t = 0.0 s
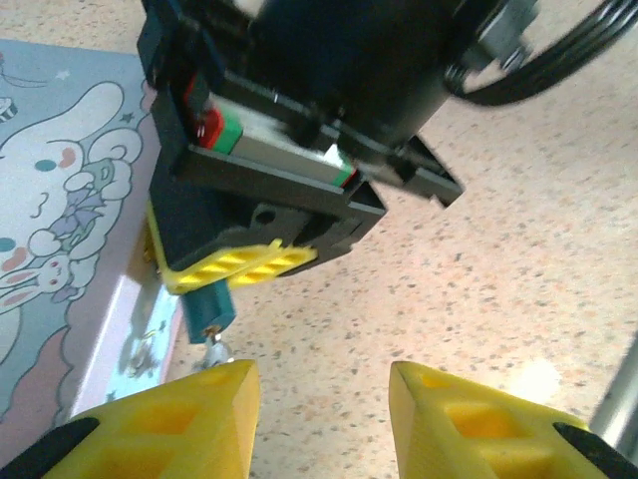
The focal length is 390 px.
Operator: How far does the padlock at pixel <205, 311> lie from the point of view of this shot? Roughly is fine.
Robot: roughly 0.15 m
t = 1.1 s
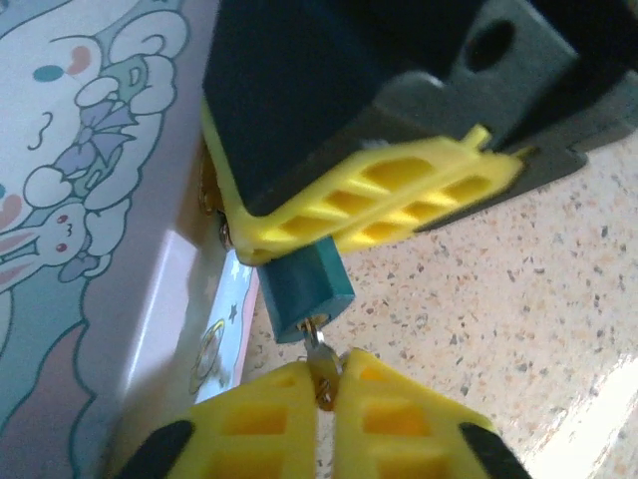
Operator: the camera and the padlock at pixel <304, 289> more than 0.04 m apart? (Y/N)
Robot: Y
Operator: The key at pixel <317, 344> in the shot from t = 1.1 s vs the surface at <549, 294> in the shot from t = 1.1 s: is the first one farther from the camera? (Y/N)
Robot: N
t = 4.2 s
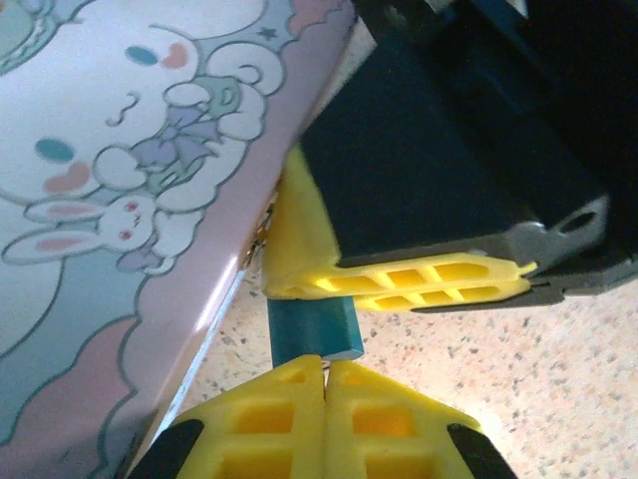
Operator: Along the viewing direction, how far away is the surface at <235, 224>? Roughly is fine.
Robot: roughly 0.09 m
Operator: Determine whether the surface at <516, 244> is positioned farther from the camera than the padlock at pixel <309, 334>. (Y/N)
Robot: N
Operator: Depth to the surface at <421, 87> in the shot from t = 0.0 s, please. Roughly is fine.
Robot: roughly 0.09 m
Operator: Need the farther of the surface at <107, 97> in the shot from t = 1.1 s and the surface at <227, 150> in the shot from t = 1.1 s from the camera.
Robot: the surface at <107, 97> in the shot from t = 1.1 s
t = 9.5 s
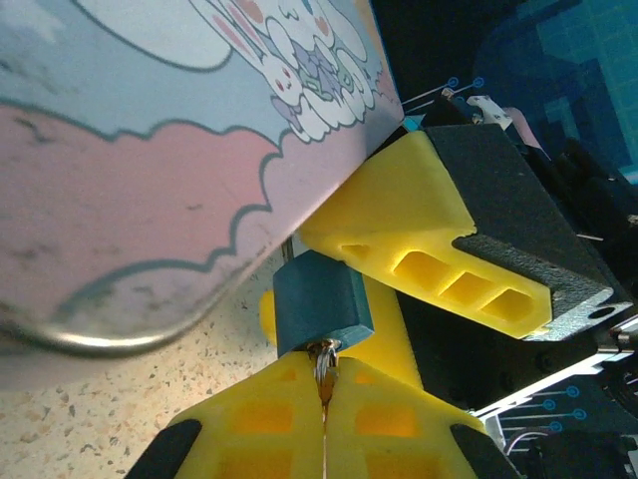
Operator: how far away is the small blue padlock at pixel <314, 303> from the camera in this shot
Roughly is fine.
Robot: roughly 0.09 m
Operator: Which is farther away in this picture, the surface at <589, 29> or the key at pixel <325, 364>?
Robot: the surface at <589, 29>
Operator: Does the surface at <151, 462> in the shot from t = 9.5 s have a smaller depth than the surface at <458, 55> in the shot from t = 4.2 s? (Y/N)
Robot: Y
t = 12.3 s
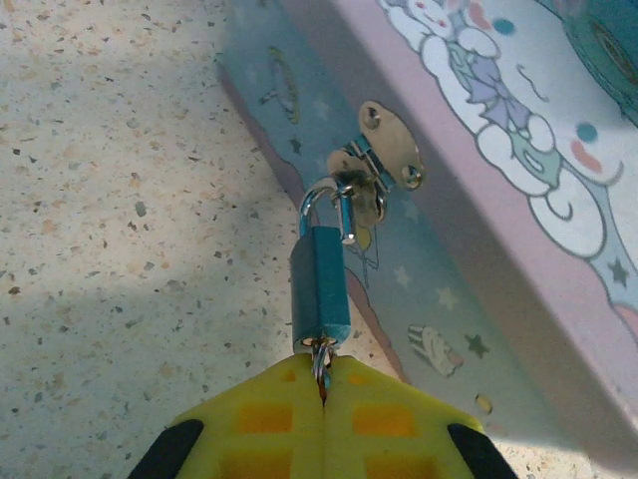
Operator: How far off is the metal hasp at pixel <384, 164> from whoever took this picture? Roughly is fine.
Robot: roughly 0.09 m
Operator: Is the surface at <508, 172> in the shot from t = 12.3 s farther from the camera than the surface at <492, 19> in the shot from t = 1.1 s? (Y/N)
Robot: Y
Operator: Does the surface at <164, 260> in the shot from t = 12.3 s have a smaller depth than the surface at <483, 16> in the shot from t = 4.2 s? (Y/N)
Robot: N
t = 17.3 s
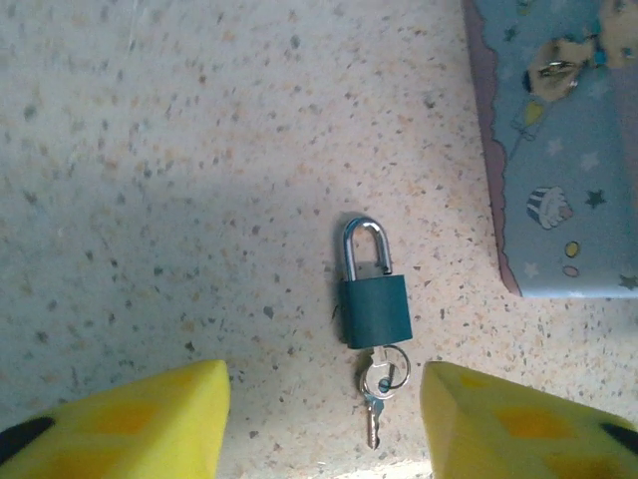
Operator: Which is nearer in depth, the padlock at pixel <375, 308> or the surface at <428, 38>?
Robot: the padlock at pixel <375, 308>
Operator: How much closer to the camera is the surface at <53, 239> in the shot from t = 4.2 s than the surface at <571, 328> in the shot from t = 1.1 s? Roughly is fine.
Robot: 0.07 m
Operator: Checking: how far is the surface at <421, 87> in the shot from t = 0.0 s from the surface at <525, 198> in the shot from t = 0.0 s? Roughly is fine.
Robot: roughly 0.19 m
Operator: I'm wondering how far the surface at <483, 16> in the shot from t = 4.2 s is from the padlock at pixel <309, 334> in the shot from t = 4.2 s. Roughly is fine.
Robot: roughly 0.08 m
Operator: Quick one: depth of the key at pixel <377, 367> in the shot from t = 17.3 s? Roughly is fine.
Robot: roughly 0.15 m
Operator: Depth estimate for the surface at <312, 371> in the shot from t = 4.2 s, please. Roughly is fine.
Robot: roughly 0.08 m
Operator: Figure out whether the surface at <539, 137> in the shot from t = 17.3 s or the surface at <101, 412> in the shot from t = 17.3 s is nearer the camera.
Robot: the surface at <101, 412> in the shot from t = 17.3 s
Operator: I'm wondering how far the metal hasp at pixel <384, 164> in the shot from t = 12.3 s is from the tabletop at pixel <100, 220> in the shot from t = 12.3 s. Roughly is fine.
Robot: roughly 0.09 m
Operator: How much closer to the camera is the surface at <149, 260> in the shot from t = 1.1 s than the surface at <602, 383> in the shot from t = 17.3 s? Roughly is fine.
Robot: 0.11 m
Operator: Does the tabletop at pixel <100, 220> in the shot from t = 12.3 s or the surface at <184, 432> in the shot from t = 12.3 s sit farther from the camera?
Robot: the tabletop at pixel <100, 220> in the shot from t = 12.3 s
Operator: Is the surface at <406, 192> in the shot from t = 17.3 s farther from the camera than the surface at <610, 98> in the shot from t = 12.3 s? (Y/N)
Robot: Y
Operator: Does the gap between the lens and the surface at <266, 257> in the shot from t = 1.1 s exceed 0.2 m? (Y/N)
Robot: N
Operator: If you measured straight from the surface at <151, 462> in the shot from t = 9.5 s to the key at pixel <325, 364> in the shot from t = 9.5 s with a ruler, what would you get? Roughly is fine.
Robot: roughly 0.04 m
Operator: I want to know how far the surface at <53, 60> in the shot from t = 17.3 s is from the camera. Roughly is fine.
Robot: roughly 0.12 m
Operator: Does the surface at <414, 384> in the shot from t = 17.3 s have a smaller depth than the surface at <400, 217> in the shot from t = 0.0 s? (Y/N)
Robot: Y
